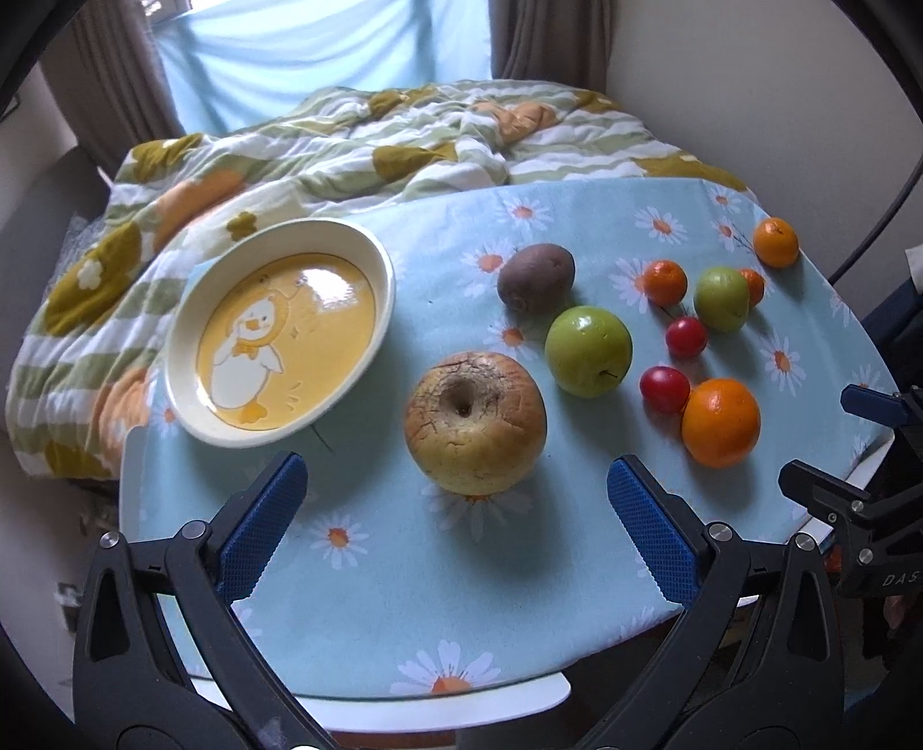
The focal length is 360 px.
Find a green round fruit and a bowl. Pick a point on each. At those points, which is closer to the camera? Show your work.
Green round fruit: at (588, 345), depth ≈ 18.4 cm
Bowl: at (248, 332), depth ≈ 25.1 cm
Comparison: 18.4 < 25.1
Closer: green round fruit
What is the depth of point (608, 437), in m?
0.205
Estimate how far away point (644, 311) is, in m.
0.252
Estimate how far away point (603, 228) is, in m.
0.302
